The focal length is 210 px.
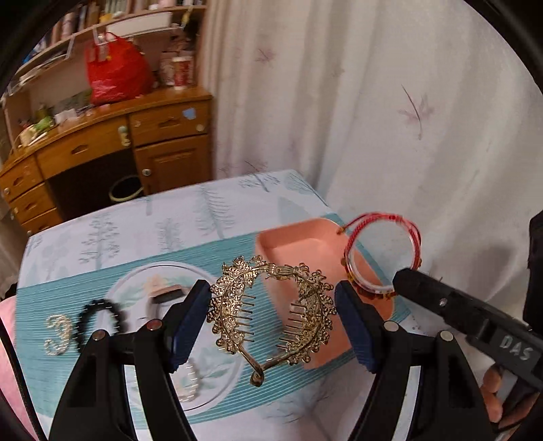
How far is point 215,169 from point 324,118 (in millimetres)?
652

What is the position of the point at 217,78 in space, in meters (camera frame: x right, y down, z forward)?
(-0.208, -0.590, 0.638)

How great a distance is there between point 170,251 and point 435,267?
406mm

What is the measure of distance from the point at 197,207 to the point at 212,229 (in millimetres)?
58

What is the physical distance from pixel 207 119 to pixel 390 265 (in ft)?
2.74

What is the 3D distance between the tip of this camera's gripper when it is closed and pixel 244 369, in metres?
0.14

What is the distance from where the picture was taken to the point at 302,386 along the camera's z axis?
18.7 centimetres

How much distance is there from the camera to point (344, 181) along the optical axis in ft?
1.13

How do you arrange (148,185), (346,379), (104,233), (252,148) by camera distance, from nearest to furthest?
(346,379), (104,233), (252,148), (148,185)

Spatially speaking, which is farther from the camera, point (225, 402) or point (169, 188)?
point (169, 188)

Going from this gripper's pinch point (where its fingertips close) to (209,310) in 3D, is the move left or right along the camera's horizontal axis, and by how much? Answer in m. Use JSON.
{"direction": "left", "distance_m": 0.034}

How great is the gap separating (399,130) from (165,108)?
2.617ft

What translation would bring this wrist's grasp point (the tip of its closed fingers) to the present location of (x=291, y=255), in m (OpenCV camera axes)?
(0.030, 0.003, 0.174)

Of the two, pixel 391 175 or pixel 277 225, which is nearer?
pixel 391 175

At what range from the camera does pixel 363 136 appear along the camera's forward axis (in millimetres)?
267

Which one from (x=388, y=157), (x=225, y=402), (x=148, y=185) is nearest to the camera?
(x=225, y=402)

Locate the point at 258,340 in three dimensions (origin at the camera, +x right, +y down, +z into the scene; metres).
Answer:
(-0.014, 0.129, 0.220)

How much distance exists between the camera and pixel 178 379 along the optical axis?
0.17 m

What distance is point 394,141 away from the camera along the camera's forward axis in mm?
222

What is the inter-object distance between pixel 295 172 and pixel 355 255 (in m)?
0.26

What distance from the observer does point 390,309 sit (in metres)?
0.21

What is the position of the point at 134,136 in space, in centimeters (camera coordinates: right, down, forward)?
(-54.7, -37.7, 64.8)

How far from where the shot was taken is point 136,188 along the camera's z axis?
3.300 ft

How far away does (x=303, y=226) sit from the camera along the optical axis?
0.989 ft

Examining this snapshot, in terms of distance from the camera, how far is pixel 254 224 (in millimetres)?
341

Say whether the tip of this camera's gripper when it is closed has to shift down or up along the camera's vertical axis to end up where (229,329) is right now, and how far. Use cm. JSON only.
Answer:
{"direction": "down", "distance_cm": 2.0}

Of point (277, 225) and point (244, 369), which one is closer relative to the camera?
point (244, 369)
